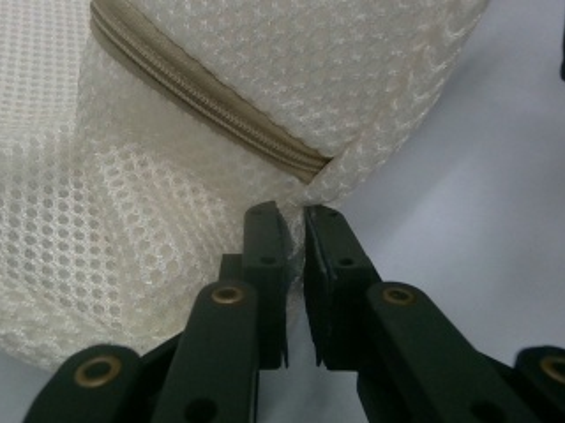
The 3D distance between pixel (297, 221) and the tan zipper at (216, 92) comes to 4.7 cm.
Pixel (541, 295) appears at a camera distance of 15.1 cm.
The scene depth at the tan zipper at (216, 92) is 10.5 cm.
The distance between the lens and pixel (191, 41) is 9.9 cm.
Pixel (128, 233) sits 11.4 cm from the camera.
Pixel (297, 221) lies at roughly 12.4 cm from the camera.
